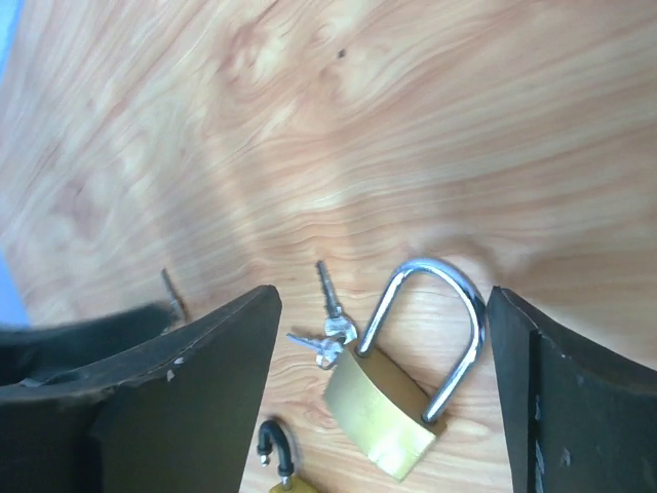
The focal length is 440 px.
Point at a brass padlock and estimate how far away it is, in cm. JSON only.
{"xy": [385, 413], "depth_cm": 19.1}
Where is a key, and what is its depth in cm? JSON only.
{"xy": [340, 326], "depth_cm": 21.6}
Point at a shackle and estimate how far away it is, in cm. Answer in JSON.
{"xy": [430, 266], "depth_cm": 16.3}
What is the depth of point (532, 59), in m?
0.129
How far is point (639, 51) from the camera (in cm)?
11.3
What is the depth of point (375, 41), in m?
0.160
